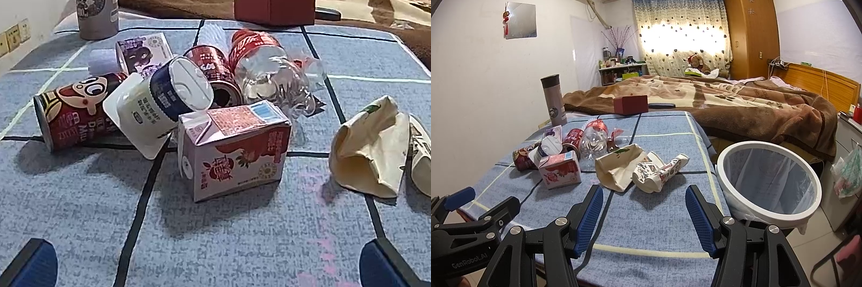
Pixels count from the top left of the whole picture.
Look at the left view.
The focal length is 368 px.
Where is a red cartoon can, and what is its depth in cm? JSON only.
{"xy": [75, 113], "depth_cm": 28.0}
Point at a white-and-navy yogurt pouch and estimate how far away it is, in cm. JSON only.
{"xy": [161, 101], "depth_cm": 25.8}
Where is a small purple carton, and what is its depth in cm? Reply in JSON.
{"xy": [143, 52], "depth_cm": 34.6}
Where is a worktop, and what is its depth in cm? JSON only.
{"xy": [241, 261], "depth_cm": 20.7}
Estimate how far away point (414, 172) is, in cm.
24.0
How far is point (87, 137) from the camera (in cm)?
29.6
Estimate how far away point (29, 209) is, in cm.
23.9
